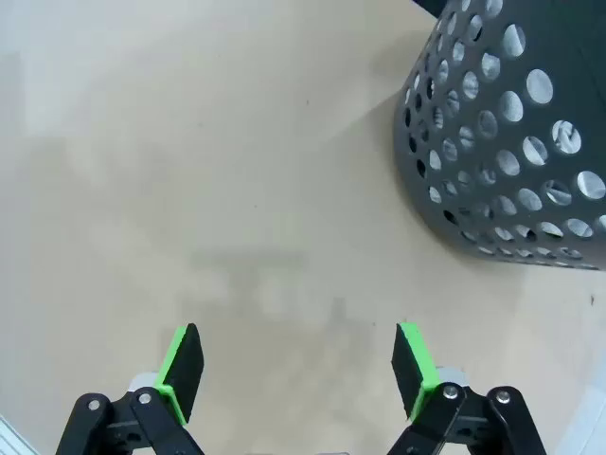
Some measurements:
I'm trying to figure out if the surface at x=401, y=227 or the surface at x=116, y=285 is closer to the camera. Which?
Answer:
The surface at x=116, y=285 is in front.
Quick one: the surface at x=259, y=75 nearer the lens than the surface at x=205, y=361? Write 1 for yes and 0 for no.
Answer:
0
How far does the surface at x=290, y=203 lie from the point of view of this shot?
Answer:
Somewhere near 25.1 cm.
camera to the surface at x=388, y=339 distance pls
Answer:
Somewhere near 25.2 cm.
